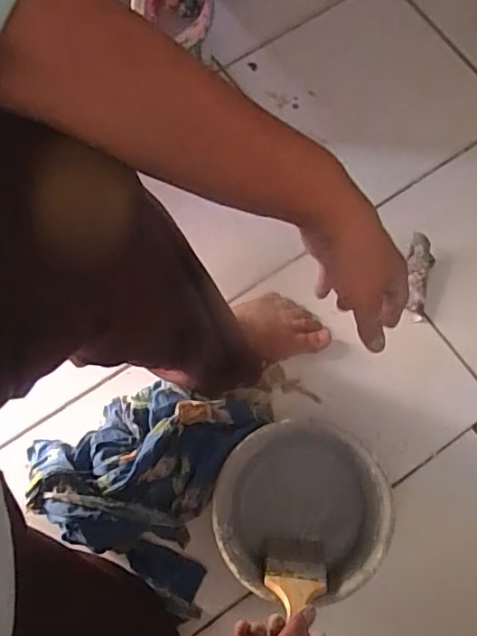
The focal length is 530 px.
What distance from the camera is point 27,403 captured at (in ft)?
2.124

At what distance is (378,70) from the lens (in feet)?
2.823

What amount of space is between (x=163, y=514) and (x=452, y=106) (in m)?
0.714

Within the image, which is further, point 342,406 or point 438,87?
point 438,87

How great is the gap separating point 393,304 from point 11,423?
0.470 m

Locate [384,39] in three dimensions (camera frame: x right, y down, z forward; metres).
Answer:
(0.231, -0.426, 0.881)

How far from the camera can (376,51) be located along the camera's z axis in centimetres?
87.2

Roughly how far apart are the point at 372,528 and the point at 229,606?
197mm

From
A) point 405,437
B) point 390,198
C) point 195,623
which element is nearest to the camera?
point 195,623

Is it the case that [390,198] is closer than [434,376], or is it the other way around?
[434,376]

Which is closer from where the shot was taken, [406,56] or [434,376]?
[434,376]

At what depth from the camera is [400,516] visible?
643mm

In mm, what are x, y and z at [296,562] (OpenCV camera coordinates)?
(65, 273, 553)

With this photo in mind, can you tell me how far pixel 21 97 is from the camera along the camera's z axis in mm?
274

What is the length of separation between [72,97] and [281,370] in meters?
0.457

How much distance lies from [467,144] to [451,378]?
35.7cm

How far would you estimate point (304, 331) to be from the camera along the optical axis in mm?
693

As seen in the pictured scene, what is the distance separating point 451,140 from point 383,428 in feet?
1.456

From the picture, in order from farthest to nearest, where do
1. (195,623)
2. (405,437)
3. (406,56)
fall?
(406,56)
(405,437)
(195,623)

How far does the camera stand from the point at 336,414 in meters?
0.673

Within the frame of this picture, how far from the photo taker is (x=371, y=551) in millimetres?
543

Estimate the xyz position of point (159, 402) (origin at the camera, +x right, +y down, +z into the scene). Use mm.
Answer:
(-95, 105, 641)

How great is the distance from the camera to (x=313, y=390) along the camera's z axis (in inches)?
26.81
